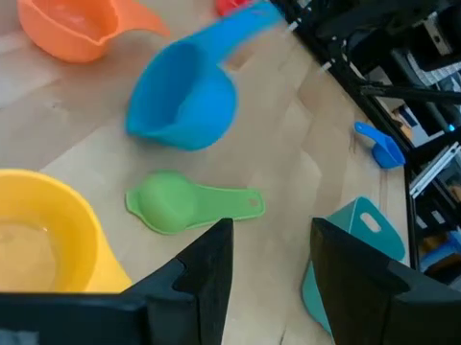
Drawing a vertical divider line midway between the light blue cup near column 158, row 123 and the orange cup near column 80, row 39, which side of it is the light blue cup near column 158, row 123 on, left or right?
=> right
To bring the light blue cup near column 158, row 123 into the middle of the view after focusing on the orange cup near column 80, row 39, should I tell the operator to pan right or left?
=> right
